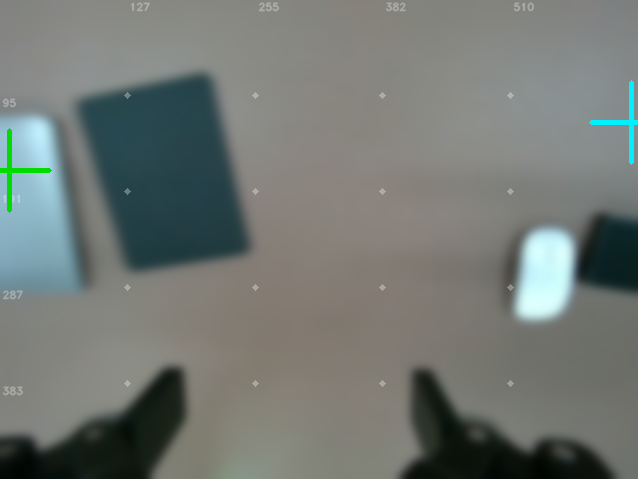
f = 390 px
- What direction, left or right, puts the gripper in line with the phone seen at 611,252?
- right
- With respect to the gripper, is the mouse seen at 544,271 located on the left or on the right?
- right
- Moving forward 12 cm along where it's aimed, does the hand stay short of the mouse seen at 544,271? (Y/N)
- Y
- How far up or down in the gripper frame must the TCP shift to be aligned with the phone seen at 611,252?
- up 2.7 cm
